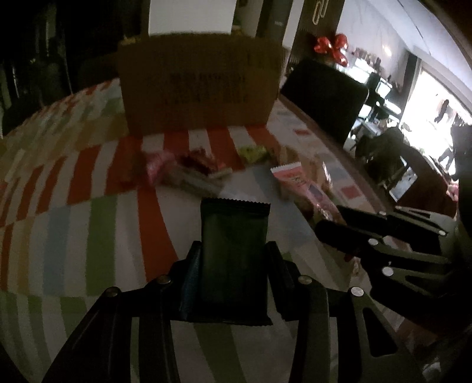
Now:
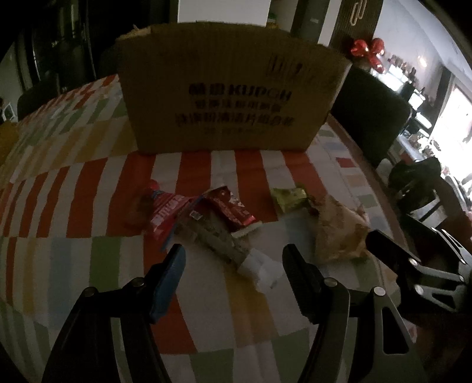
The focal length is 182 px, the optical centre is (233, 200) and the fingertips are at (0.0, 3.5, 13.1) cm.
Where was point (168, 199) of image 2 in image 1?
[158, 153]
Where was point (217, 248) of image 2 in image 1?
[198, 185]
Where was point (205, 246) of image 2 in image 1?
[187, 187]
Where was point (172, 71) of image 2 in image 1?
[157, 66]
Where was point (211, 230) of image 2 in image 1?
[192, 175]
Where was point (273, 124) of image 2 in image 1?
[234, 101]
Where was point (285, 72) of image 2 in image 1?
[239, 61]
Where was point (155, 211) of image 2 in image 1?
[148, 161]
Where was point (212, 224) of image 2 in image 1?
[193, 171]
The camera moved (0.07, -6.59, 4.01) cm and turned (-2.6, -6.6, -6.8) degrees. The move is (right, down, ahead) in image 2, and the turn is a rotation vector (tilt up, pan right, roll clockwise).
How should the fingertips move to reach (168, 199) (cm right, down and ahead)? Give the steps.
Match in image 1: (158, 153)
Lens distortion: too large to triangulate
Depth by eye ~ 14.7 cm
Right of the camera ~ -5.5 cm
Down from the camera ~ -0.1 cm
Offset = (right, down, depth) - fingertips = (-5.5, -0.1, 14.7) - (0.0, 3.5, 13.1) = (-5.5, -3.6, 1.6) cm
Is that point where the fingertips would close? no
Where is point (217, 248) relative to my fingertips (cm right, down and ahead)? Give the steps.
Match in image 1: (198, 185)
Lens distortion: small
With the camera's turn undone = (198, 185) rotated by (2.6, 6.6, 6.8) degrees = (222, 174)
Shift in y = 174 - 248 = -74 px
Pixels from centre = 174 - 200 = -26 px
Depth = (focal length * move down - pixels from centre * move ahead) / shift = (182 * (-6.59) - (-26) * 4.01) / (-74) = (-1199.38 - (-104.26)) / (-74) = -1095.12 / (-74) = 14.8 cm
Right of the camera ~ -1.4 cm
Down from the camera ~ 4.1 cm
Offset = (right, down, depth) - fingertips = (-1.4, 4.1, 14.8) - (0.0, 3.5, 13.1) = (-1.4, 0.6, 1.7) cm
Is that point where the fingertips would close? no
